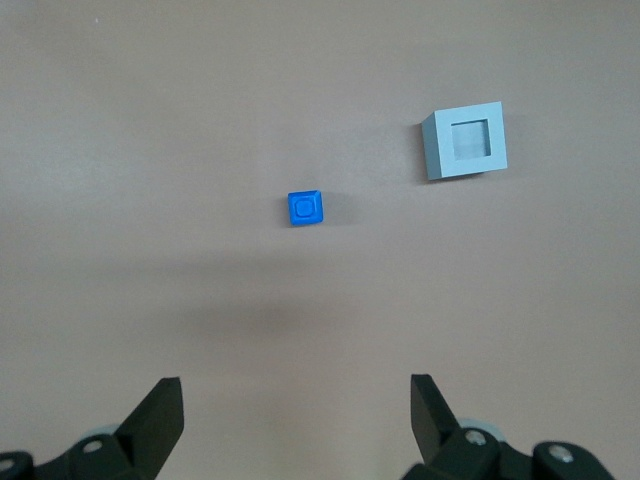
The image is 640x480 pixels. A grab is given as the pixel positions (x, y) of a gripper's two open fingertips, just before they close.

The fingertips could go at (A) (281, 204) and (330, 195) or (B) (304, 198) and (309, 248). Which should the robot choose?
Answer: A

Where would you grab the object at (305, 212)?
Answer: [[284, 209], [329, 205]]

